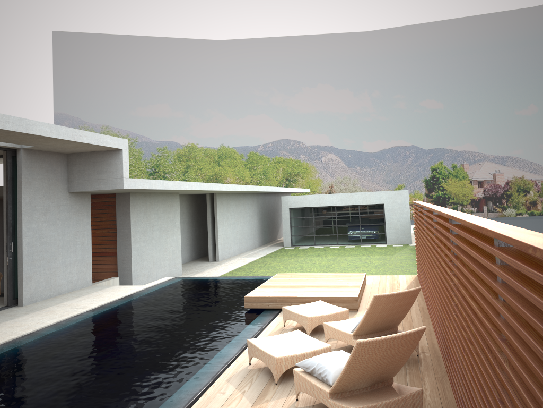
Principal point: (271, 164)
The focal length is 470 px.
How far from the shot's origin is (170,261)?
52.6 ft

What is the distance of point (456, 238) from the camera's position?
3605 mm

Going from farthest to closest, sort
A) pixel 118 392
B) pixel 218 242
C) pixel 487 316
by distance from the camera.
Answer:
pixel 218 242, pixel 118 392, pixel 487 316

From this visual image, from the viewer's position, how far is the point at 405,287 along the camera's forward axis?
31.8 ft

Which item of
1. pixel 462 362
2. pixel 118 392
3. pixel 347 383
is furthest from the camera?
pixel 118 392

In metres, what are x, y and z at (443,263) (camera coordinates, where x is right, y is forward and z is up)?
(1.70, 4.64, -0.97)

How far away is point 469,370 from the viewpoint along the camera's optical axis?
341 centimetres

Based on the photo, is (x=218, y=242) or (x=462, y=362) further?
(x=218, y=242)

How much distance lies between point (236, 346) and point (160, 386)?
57.7 inches

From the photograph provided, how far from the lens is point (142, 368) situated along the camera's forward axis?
18.4 feet

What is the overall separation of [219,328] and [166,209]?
30.2ft

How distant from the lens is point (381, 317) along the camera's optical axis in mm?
5479

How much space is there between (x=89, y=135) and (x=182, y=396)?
6.44m

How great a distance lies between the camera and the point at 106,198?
1430 centimetres

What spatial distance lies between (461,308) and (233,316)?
5154 millimetres

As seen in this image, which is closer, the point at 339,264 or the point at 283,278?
the point at 283,278

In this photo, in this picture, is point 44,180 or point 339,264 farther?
point 339,264

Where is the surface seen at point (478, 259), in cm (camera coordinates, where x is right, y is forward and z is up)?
(115, 261, -53)

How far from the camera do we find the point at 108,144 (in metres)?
10.3

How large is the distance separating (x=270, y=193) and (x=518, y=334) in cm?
2760

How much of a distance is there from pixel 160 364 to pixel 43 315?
13.6 feet

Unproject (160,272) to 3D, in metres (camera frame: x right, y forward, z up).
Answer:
(-3.62, 15.28, -3.51)

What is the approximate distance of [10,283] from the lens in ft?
31.5
